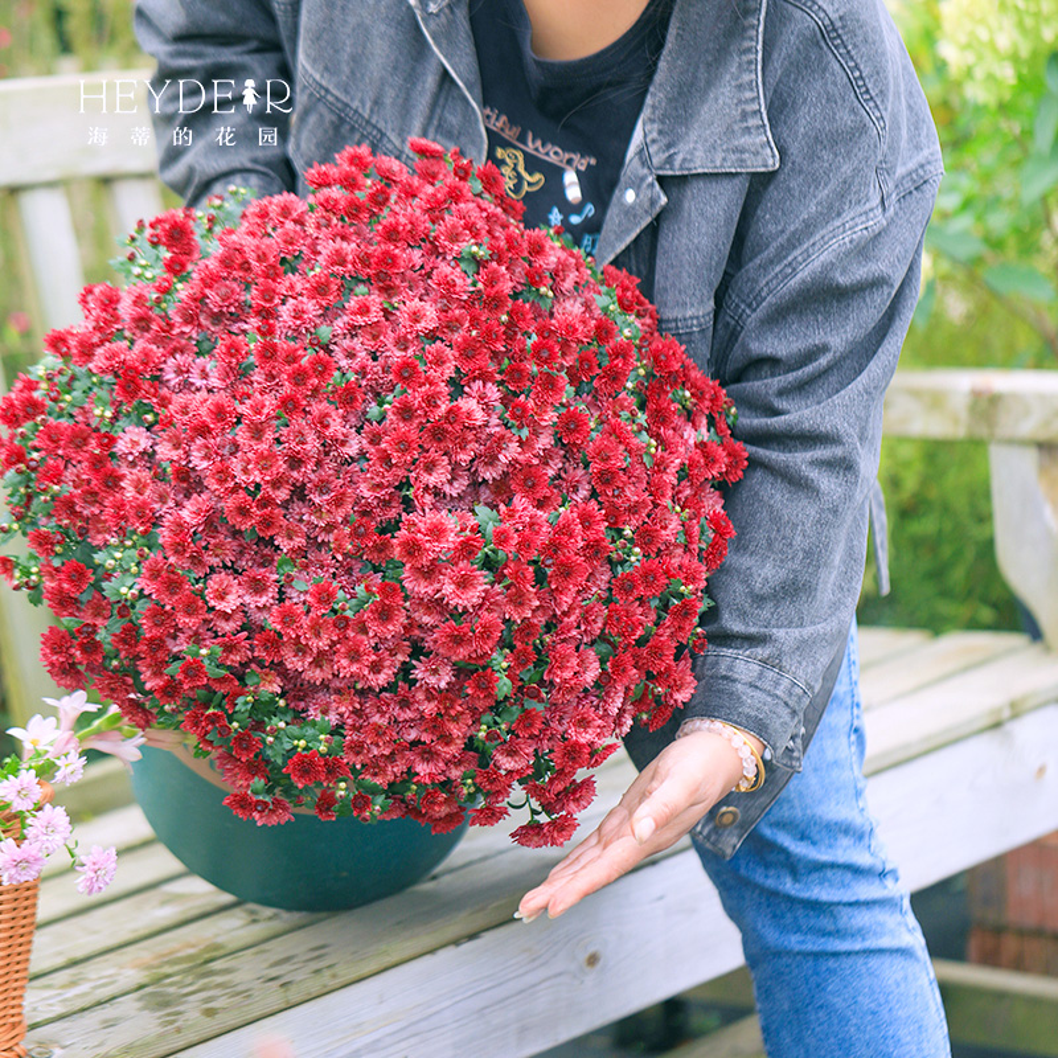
Q1. For the log: distance between the green plastic pot @ <281, 849> and the beaded bracelet @ <737, 743>, in feet? Round it.
A1. The direct distance between the green plastic pot @ <281, 849> and the beaded bracelet @ <737, 743> works out to 1 foot.

Q2. Please tell me the depth of the green plastic pot @ <281, 849> as seen from the camera. Report lengths in feet. Round it.
A2. The green plastic pot @ <281, 849> has a depth from the camera of 4 feet.

Q3. depth from camera for the denim sleeve @ <804, 463>
Report lengths in feet. Round it.
A3. The denim sleeve @ <804, 463> lies at roughly 4 feet from the camera.

Q4. Check: the beaded bracelet @ <737, 743> nearer than 7 feet to camera? Yes or no?
A4. yes

Q5. Camera-to-jacket cuff @ <753, 702> range, in feet? Round it.
A5. From the look of it, the jacket cuff @ <753, 702> is 4 feet from the camera.

Q6. How distant is the surface at <738, 163> from the surface at <574, 497>, in feet? Round it.
A6. The estimated distance from the surface at <738, 163> to the surface at <574, 497> is 1 foot.

